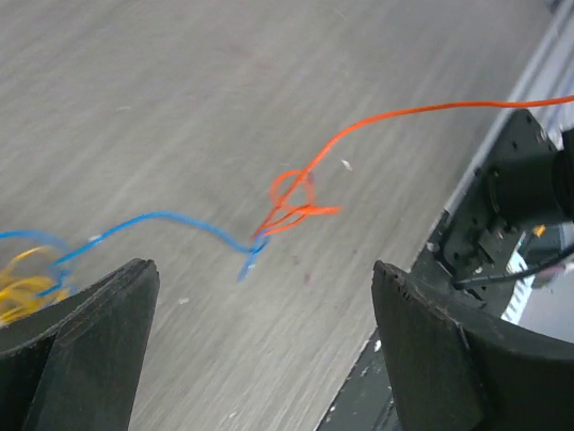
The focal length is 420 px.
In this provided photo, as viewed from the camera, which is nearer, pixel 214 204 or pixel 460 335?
pixel 460 335

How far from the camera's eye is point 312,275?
11.69 inches

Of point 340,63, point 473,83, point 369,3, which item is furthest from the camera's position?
point 473,83

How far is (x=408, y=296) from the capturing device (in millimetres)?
112

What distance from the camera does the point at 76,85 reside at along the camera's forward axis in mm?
241

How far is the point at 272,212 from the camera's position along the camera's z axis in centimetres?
28.9

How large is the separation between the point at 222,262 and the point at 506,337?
0.675ft

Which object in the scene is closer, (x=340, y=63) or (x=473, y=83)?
(x=340, y=63)

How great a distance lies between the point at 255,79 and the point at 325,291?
15.9 centimetres

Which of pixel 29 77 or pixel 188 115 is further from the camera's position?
pixel 188 115

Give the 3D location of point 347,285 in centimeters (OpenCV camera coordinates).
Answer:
(4.4, 5.2, 31.0)

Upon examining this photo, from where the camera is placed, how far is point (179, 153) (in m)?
0.265

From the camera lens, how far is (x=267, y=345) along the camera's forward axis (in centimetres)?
27.4

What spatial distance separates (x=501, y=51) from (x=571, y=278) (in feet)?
0.811

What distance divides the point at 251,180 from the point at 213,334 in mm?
103

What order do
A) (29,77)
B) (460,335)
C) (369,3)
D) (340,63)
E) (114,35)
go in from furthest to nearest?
(369,3)
(340,63)
(114,35)
(29,77)
(460,335)

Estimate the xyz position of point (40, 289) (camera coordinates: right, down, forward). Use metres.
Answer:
(-0.132, 0.040, 0.218)

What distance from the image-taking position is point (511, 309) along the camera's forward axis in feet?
1.269

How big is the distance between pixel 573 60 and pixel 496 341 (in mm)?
558

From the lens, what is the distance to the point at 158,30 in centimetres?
27.0

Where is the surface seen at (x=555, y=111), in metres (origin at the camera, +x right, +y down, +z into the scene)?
(0.294, -0.114, 0.467)

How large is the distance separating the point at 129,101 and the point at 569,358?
0.254m

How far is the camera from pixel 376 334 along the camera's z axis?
1.033 feet
